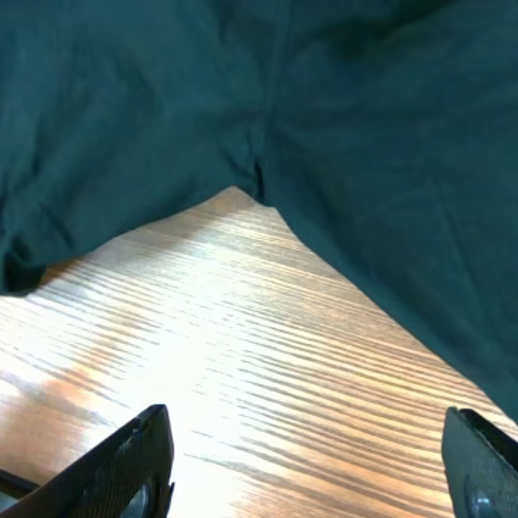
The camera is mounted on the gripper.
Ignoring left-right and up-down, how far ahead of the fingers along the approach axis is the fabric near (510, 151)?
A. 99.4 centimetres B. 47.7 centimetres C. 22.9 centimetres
C
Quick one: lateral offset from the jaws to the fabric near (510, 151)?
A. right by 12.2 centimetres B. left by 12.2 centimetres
A
